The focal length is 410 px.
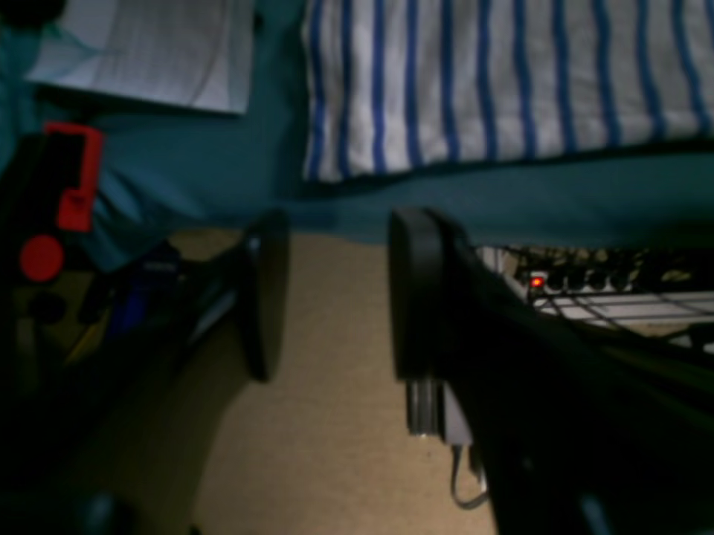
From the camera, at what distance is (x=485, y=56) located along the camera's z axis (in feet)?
0.640

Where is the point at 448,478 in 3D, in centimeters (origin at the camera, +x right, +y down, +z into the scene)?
(21.1, 48.9, 93.1)

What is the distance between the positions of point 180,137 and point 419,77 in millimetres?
128

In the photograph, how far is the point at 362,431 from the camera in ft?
3.116

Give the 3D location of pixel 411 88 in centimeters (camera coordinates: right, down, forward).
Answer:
(2.6, -8.6, 19.6)

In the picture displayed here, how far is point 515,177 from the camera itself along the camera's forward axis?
0.194 metres

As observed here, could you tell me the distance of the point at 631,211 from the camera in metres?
0.190

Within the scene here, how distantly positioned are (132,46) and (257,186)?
0.340 feet

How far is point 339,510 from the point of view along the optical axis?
3.125 feet

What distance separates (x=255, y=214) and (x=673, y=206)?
0.200m

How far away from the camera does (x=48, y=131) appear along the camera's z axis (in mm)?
210

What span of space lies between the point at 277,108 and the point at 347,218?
0.225 ft

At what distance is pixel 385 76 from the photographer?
7.69 inches

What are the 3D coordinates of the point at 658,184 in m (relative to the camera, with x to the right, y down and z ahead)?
(0.139, -0.038, 0.187)

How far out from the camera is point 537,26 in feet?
0.624

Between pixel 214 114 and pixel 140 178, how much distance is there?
0.052 metres

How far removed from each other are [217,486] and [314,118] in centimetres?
104.7

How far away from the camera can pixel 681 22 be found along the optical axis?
0.184 metres
